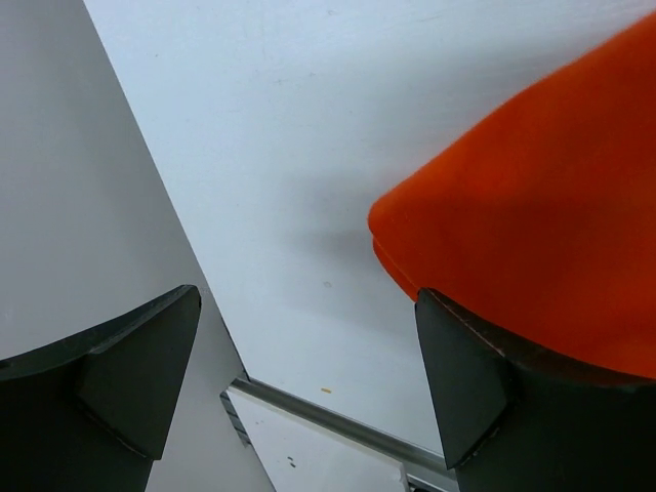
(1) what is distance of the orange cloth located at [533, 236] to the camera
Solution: That's 5.7 inches.
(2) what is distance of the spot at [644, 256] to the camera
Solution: That's 5.1 inches.
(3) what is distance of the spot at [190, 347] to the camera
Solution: That's 5.6 inches.
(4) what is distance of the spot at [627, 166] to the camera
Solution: That's 4.7 inches.
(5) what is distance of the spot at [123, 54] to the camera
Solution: That's 9.1 inches.
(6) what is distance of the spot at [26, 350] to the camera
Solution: That's 10.6 inches.
